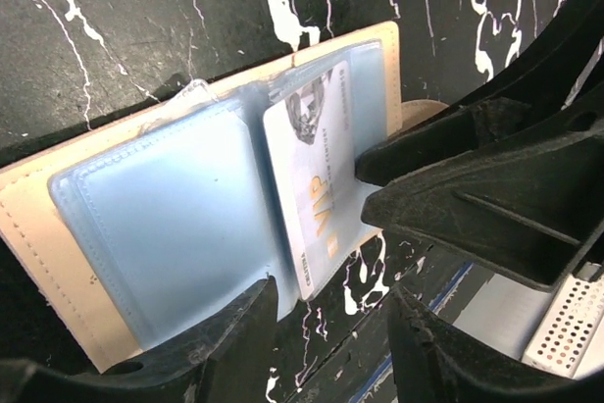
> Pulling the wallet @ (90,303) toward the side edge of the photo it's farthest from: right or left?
right
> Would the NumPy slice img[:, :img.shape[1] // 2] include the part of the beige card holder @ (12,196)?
yes
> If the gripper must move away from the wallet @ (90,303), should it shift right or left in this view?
right
